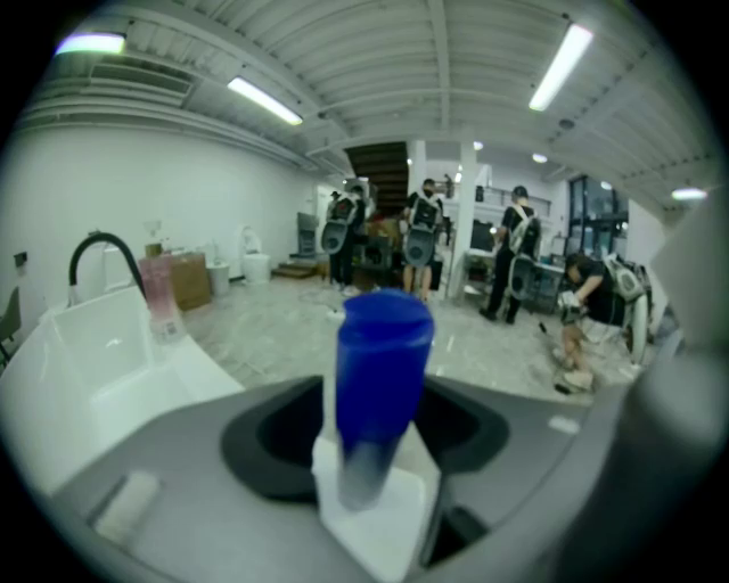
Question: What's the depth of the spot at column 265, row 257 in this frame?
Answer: 2.6 m

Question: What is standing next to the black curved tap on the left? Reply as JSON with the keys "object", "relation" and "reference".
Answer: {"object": "clear pinkish bottle", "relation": "next to", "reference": "black curved tap"}

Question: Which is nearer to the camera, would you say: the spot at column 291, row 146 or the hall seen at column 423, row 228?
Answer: the hall seen at column 423, row 228

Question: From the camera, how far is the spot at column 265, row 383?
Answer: 0.8 m

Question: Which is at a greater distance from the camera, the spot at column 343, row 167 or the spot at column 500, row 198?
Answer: the spot at column 500, row 198

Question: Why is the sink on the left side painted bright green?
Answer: The sink on the left is white, not green.

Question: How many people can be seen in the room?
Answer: There are four people in the room.

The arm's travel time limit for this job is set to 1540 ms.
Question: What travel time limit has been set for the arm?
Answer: 1540 ms

